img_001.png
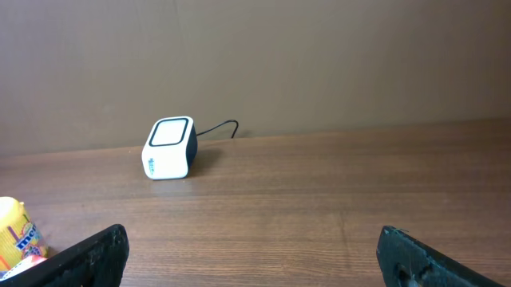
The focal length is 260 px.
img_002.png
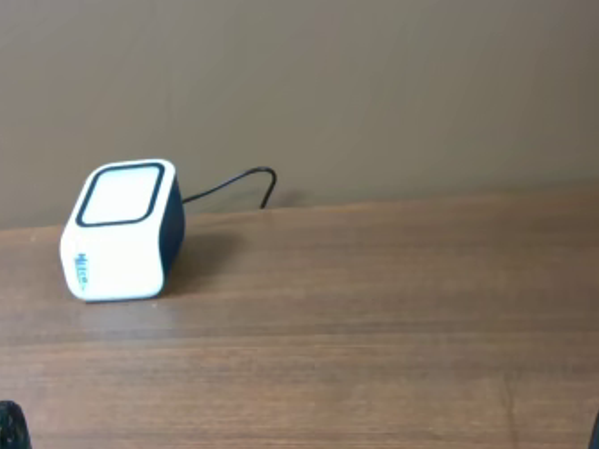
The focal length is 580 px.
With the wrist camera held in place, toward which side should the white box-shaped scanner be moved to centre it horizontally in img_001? Right
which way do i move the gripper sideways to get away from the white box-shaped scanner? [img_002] Right
